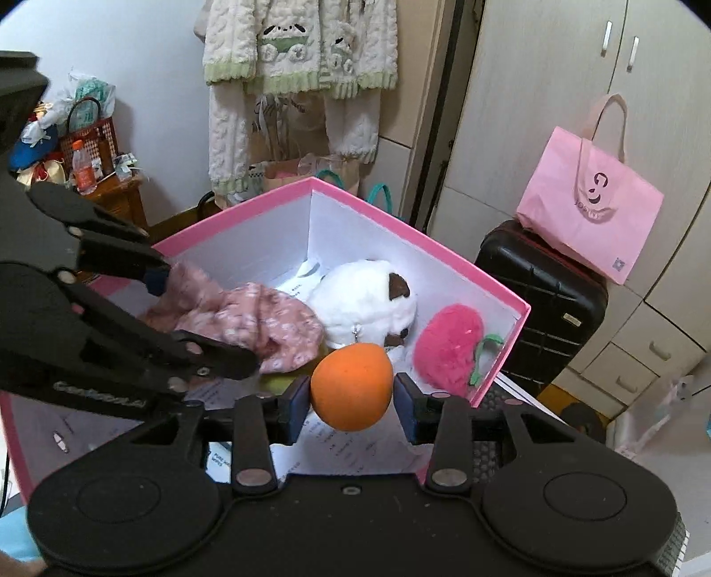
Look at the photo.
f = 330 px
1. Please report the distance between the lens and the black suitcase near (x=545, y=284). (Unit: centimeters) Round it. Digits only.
65
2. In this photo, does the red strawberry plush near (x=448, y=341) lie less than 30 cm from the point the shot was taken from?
Yes.
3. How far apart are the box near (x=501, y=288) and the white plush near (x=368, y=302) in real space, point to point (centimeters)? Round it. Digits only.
9
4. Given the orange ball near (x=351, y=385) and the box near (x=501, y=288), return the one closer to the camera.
orange ball
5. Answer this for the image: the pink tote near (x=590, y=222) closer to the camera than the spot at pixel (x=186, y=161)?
Yes.
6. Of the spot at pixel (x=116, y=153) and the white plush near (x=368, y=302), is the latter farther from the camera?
No.
